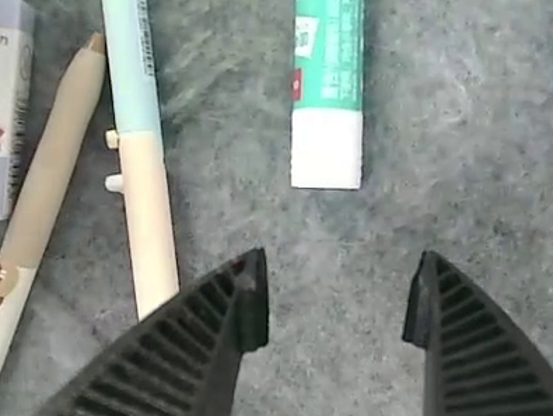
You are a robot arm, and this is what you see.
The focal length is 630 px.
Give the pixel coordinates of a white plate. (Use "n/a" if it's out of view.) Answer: n/a
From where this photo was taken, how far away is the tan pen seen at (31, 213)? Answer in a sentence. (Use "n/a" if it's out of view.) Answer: The camera is 183 millimetres from the tan pen seen at (31, 213).
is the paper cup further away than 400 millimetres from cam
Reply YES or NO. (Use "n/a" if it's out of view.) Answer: n/a
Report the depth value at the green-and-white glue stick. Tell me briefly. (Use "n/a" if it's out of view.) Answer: Maybe 173 millimetres.
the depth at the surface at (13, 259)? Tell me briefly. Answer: About 184 millimetres from the camera.
